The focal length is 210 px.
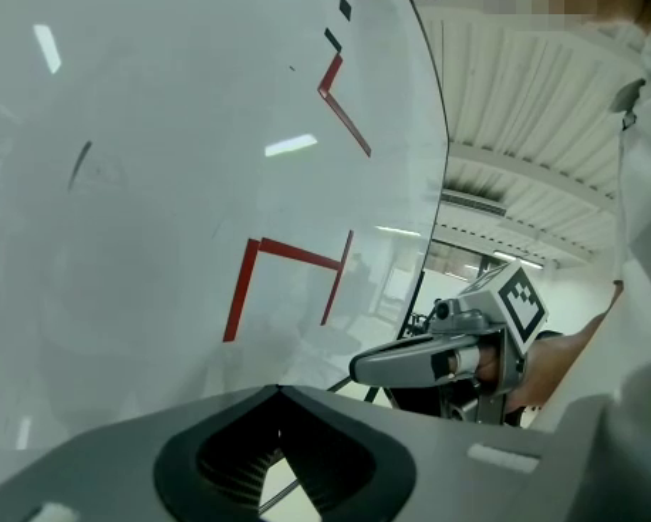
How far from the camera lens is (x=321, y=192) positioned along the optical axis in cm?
20.1

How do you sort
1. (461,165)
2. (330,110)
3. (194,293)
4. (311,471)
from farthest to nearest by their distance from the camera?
(461,165) > (330,110) > (194,293) > (311,471)

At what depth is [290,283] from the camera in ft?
0.632

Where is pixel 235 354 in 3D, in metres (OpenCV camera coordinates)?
(-0.072, 0.076, 0.153)

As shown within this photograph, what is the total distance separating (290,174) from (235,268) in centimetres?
8.4

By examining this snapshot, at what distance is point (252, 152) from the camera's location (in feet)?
0.422

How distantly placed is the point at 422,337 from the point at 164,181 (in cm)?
25.8

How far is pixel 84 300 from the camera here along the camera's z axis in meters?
0.061

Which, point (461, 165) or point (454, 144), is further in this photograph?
point (461, 165)

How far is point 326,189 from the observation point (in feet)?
0.673

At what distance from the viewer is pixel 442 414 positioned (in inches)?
7.41

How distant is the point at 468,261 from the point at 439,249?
618 mm

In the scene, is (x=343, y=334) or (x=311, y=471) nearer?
(x=311, y=471)

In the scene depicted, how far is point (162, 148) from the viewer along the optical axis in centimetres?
8.2

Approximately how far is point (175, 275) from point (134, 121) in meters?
0.083

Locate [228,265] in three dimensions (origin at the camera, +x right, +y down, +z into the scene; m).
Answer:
(-0.064, 0.002, 0.132)

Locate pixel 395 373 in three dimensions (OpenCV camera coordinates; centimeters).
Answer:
(6.0, 8.8, 16.0)

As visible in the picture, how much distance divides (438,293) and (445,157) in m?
3.909

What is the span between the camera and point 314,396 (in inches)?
3.56

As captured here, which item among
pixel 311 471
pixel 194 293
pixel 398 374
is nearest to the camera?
pixel 311 471

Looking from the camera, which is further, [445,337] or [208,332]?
[445,337]

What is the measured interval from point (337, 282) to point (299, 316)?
7.5 cm

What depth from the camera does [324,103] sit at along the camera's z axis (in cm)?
17.6
